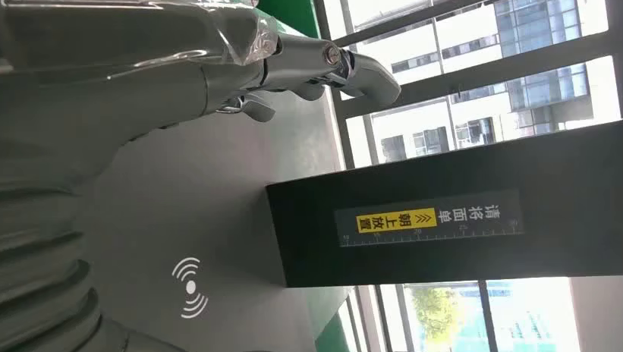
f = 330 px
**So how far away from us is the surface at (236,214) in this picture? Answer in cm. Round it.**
37 cm.

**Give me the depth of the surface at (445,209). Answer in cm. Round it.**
34 cm.

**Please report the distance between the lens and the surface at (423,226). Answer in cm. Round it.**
35 cm.

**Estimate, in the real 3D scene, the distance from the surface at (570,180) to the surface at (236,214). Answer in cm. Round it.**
33 cm.

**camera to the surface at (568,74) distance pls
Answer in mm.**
1801 mm.

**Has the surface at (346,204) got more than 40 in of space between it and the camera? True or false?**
False.

